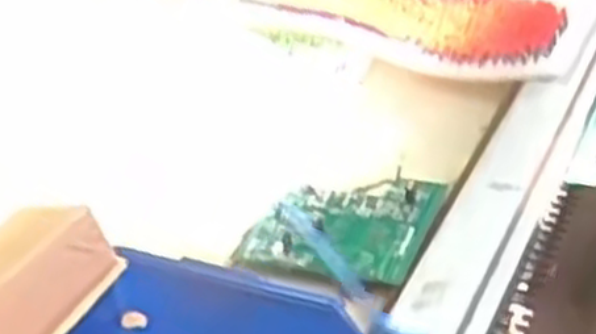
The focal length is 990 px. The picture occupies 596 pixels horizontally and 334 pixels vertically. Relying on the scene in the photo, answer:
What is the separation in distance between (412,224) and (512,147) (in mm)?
83

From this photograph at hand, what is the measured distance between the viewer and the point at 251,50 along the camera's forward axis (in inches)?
28.66

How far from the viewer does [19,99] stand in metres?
0.710

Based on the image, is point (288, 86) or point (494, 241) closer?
point (494, 241)

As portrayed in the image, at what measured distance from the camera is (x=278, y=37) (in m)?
0.742

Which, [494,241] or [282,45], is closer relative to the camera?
[494,241]

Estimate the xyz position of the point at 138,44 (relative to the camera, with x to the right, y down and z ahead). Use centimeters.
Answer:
(-11.4, -8.8, 72.5)

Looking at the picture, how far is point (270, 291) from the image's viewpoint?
0.430 metres

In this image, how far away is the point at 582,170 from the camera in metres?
0.578

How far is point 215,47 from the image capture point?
28.59 inches

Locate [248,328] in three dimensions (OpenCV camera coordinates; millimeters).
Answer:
(-22, 72, 440)

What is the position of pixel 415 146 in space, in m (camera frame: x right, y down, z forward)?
(0.079, -0.014, 0.672)

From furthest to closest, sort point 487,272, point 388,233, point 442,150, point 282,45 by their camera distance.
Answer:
1. point 282,45
2. point 442,150
3. point 388,233
4. point 487,272

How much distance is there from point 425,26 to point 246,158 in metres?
0.176

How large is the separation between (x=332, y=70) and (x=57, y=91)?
196 mm

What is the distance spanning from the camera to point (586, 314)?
70.0cm

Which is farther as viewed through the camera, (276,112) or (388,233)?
(276,112)

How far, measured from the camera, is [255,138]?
715 millimetres

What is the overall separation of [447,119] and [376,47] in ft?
0.268

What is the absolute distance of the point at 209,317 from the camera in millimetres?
446

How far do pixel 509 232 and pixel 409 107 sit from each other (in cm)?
19.3

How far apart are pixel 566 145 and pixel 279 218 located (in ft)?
0.598

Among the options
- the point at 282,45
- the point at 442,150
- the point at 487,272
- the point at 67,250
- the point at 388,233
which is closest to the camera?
the point at 67,250
